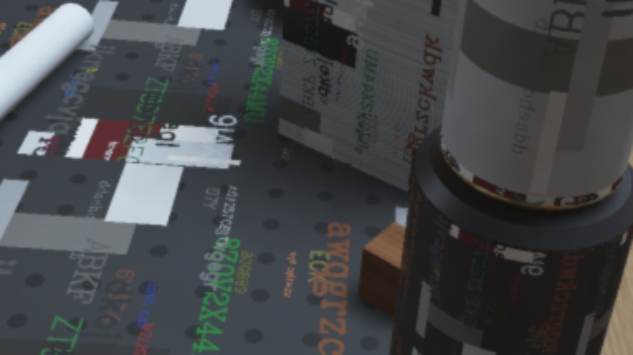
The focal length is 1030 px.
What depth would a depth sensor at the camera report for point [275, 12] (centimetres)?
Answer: Point [275, 12] appears at a camera distance of 68.5 cm.
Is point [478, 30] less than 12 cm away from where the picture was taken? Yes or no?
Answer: no
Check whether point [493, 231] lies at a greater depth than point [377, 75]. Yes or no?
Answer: no
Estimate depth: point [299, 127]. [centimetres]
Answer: The scene depth at point [299, 127] is 55.8 cm.
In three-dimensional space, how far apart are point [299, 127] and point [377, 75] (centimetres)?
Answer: Point [299, 127] and point [377, 75] are 6.9 cm apart.
